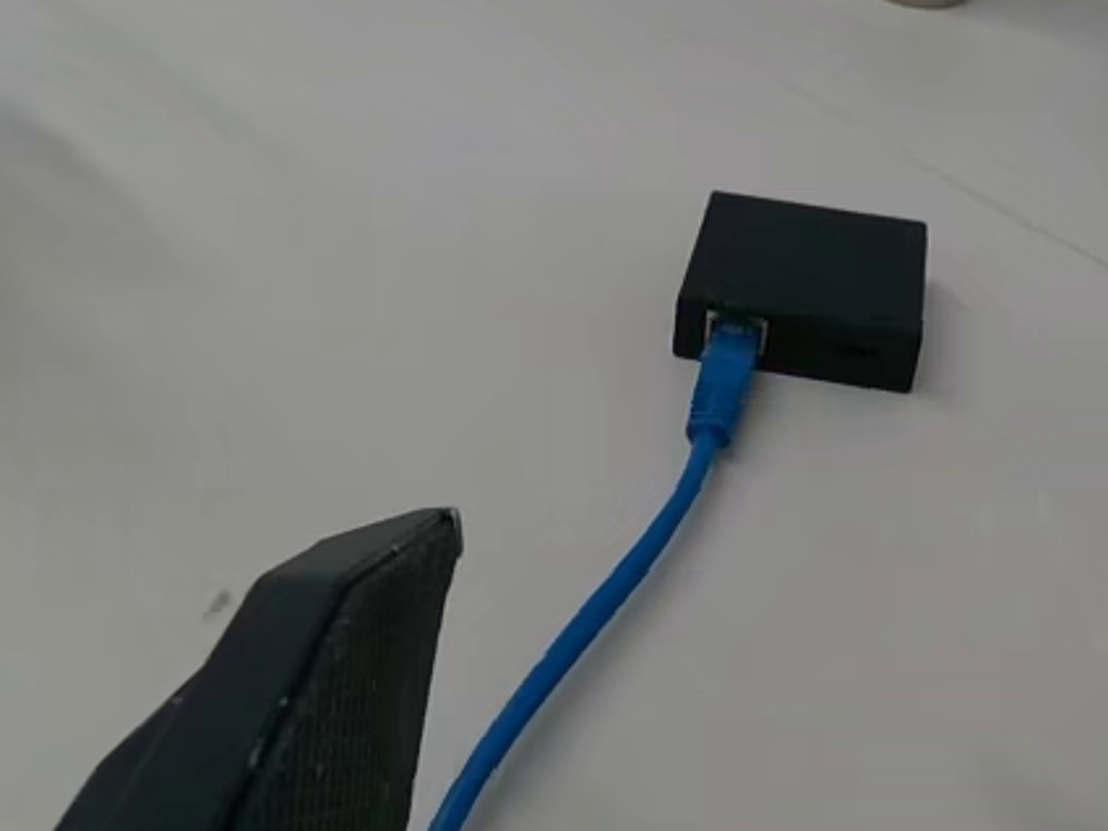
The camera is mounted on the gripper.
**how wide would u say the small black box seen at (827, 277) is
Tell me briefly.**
5.5 cm

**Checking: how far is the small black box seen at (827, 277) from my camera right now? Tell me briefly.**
Somewhere near 24.3 cm.

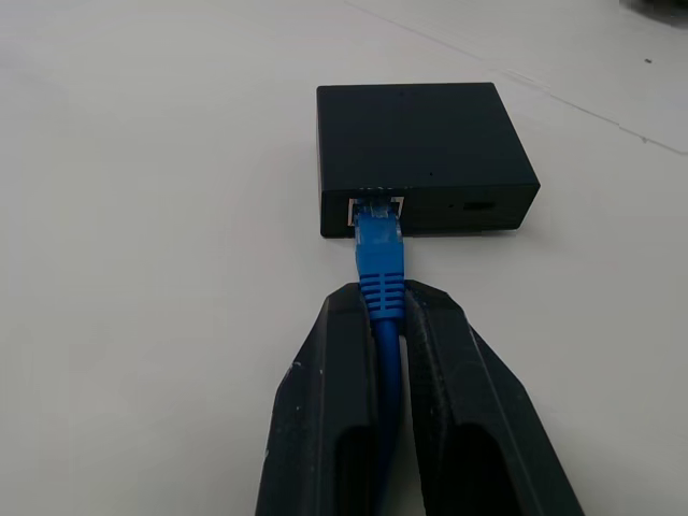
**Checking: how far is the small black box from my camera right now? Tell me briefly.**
Somewhere near 11.8 cm.

